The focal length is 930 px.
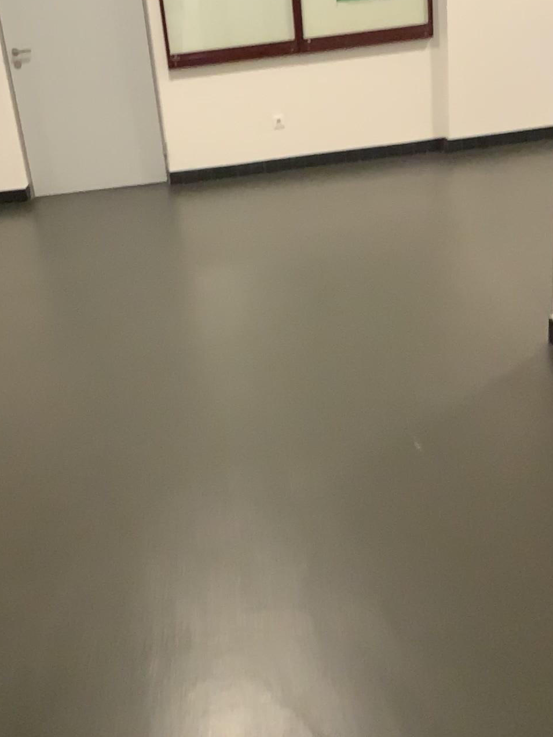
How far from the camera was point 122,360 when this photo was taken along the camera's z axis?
11.8 feet

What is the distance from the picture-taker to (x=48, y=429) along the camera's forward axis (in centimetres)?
310

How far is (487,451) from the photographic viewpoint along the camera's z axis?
2.73m

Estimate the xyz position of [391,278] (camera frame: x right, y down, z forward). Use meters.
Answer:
(0.52, -0.41, 4.19)

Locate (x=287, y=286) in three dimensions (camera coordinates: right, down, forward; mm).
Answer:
(50, -372, 4189)

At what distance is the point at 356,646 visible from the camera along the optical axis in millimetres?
2023

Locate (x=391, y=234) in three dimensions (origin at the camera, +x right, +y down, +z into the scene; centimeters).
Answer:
(60, -70, 480)

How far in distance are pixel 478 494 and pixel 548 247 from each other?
7.26 ft

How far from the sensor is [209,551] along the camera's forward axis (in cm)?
239

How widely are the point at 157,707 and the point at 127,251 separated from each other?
3.34 metres

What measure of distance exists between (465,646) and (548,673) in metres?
0.17

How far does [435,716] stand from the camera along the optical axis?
1.83 m

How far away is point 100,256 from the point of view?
16.1 ft

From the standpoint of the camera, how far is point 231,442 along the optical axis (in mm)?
2912

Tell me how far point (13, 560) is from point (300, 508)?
77 centimetres

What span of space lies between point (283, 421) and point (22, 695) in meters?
1.29

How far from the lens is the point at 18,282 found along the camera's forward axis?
463 cm
